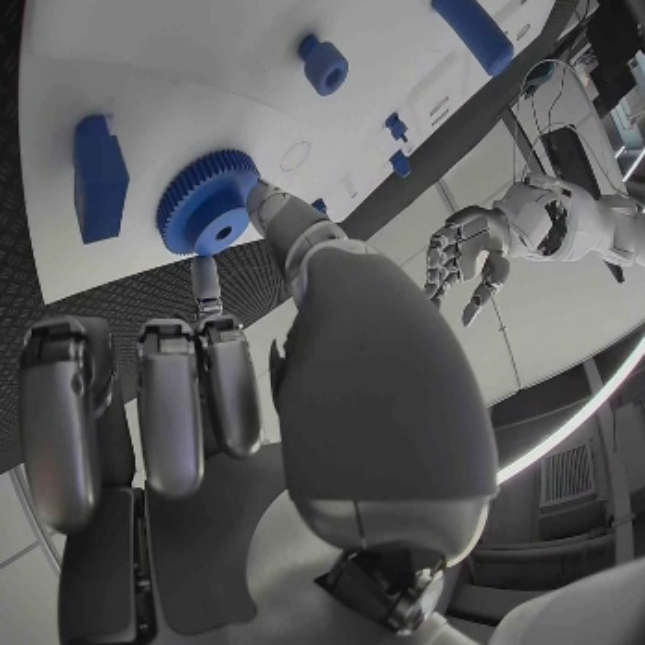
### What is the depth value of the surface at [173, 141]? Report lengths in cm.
8 cm

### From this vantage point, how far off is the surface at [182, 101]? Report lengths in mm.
66 mm

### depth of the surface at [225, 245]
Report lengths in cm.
14 cm

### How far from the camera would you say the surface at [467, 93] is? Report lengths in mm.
237 mm

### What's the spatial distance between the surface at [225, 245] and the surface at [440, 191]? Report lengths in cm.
154 cm

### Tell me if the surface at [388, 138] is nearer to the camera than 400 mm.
yes

